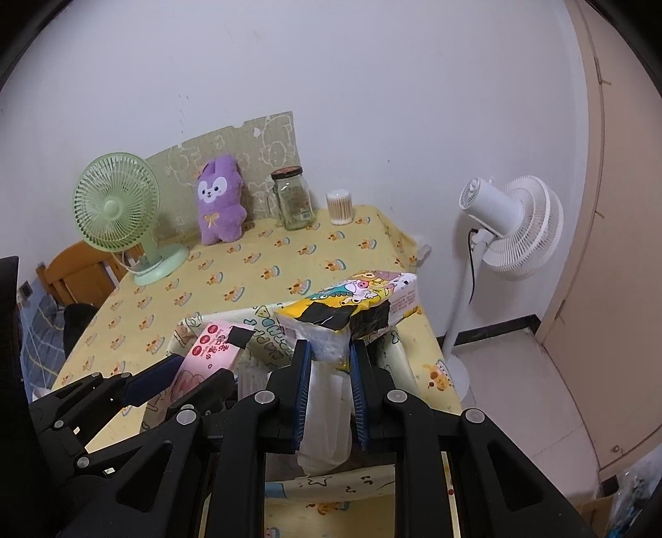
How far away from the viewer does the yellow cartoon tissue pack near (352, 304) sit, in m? 0.119 m
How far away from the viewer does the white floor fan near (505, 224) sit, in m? 0.493 m
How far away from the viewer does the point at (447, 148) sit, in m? 0.571 m
